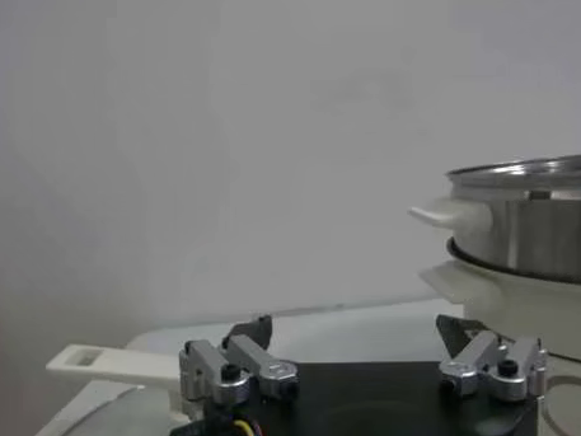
Judging from the image, how far is the spot at pixel [154, 75] from the spot at pixel [282, 178]?
1. 2.7 inches 2. 1.4 inches 3. 5.1 inches 4. 9.6 inches
4. 9.6 inches
How far away does the spot at pixel [354, 76] sit from the point where this was shot?
1. 24.9 inches 2. 46.3 inches
1. 24.9 inches
How far is the spot at pixel [266, 308] from me, looking through this camera?
1. 14.3 inches 2. 27.7 inches
2. 27.7 inches
How far off is the spot at pixel [154, 75] from whoever took this picture?
1. 25.7 inches 2. 16.2 inches
1. 25.7 inches
